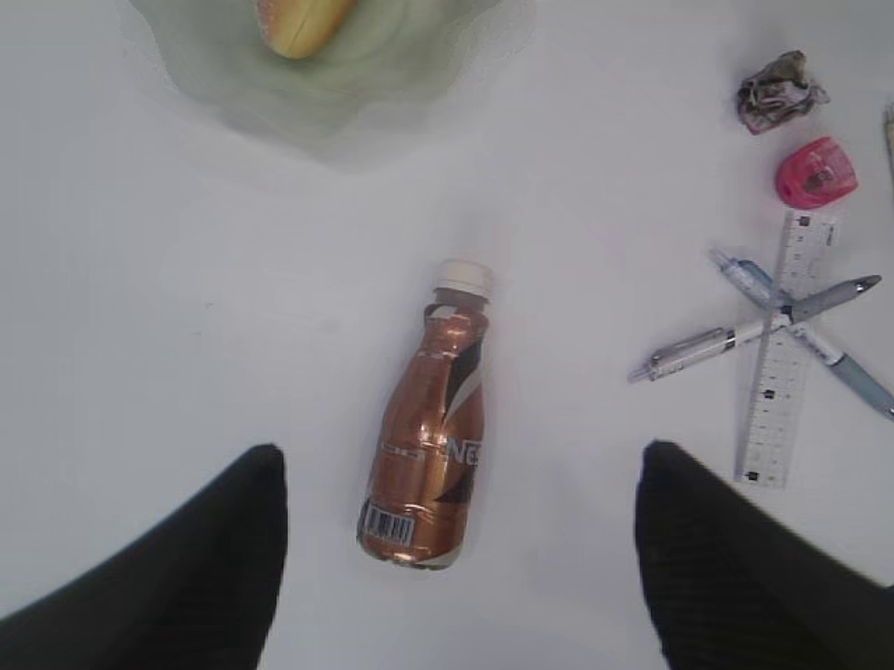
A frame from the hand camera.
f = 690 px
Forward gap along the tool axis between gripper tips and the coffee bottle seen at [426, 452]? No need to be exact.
Around 21 centimeters to go.
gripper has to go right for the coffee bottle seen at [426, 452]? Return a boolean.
false
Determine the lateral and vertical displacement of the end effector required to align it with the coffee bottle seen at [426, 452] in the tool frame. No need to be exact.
The gripper should go 1 centimeter left and 12 centimeters down.
